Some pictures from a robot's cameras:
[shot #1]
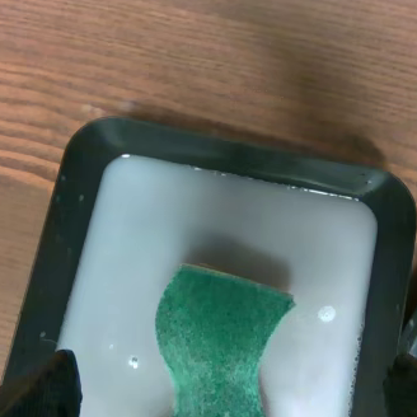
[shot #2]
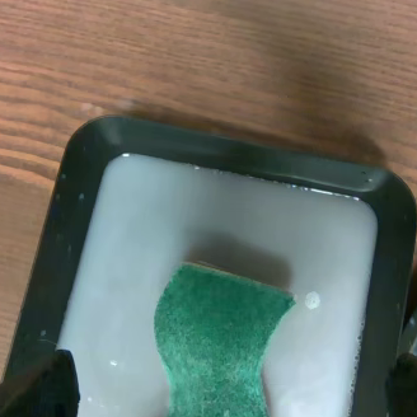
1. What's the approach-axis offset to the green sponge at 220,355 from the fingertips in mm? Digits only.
87
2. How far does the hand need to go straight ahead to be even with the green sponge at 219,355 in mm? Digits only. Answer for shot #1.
88
